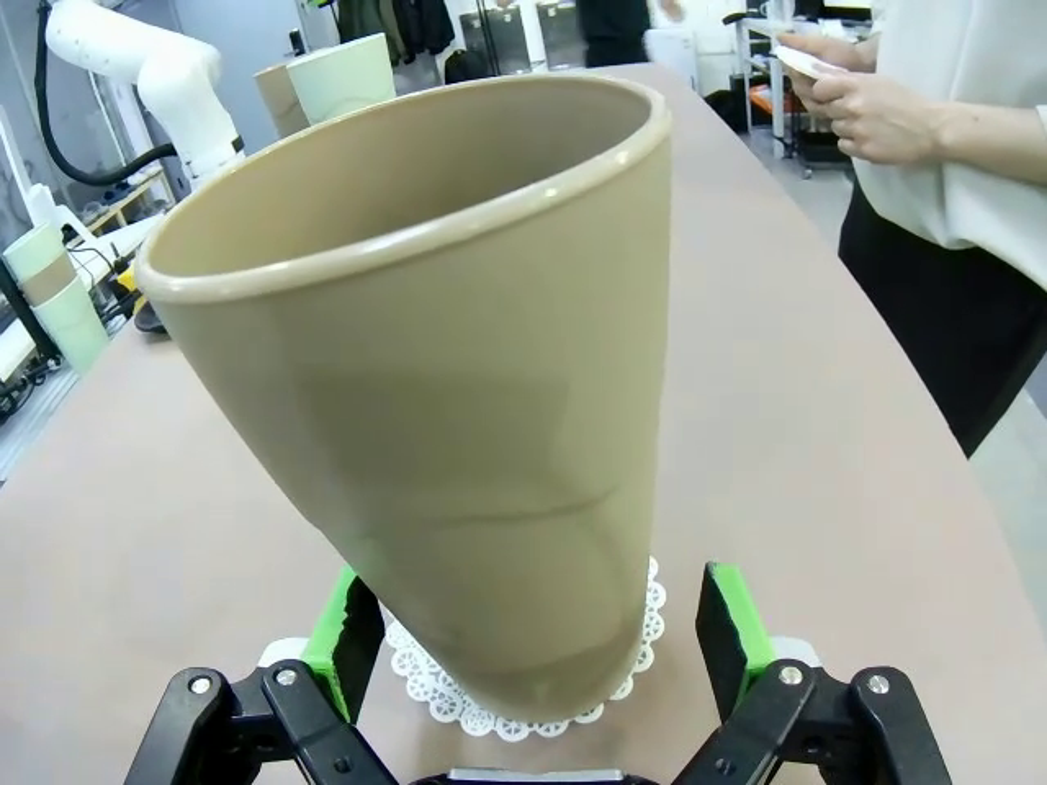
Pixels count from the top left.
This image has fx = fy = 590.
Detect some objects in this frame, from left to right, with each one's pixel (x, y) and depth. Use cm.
1. beige cup: [275, 85]; 49.3 cm
2. white lace doily: [426, 682]; 18.0 cm
3. beige cup: [435, 319]; 6.2 cm

